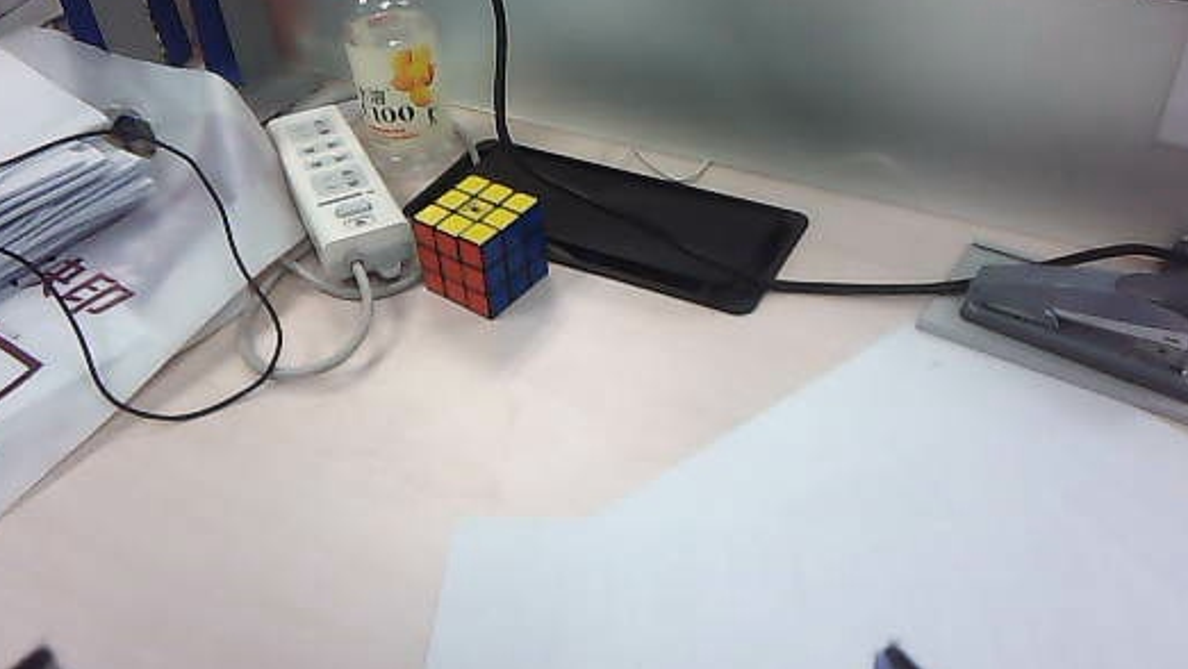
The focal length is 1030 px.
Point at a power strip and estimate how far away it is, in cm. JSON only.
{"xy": [351, 215], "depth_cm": 66.2}
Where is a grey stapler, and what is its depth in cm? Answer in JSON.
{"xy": [1134, 328], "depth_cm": 54.1}
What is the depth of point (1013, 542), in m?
0.480
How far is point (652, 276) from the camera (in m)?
0.654
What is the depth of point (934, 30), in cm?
61.7
